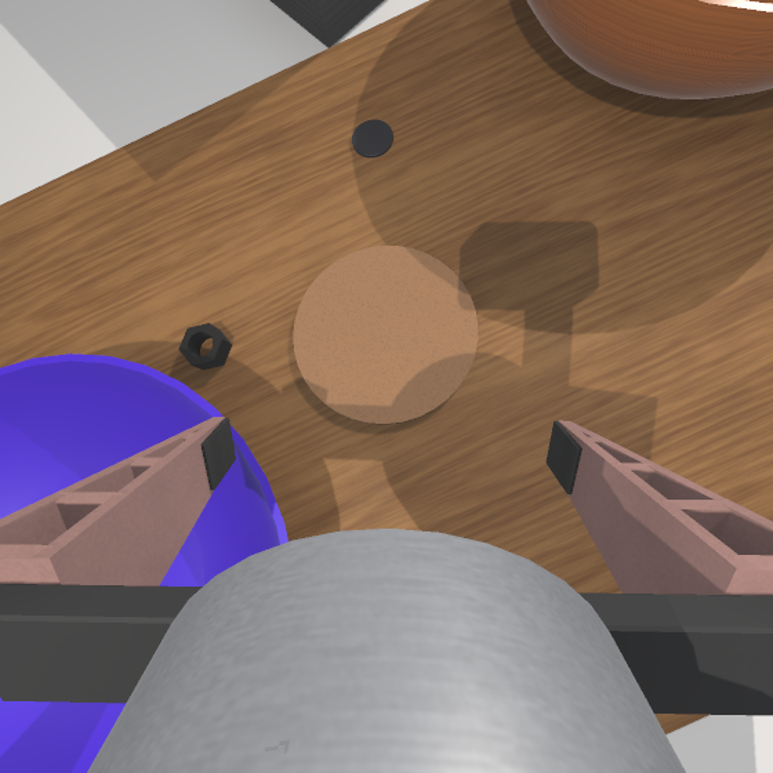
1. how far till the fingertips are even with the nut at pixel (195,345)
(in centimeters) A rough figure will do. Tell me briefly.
8 centimetres in the pointing direction.
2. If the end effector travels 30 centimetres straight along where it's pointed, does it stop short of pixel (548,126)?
No.
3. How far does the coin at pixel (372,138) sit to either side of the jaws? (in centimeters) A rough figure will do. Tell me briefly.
Should be 1 centimetre left.
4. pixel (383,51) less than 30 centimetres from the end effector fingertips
Yes.
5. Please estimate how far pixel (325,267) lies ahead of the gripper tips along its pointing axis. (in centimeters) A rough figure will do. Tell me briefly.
Estimated 10 centimetres.
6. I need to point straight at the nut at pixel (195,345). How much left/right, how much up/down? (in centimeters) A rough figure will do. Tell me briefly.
10 centimetres left and 1 centimetre up to line up with the nut at pixel (195,345).
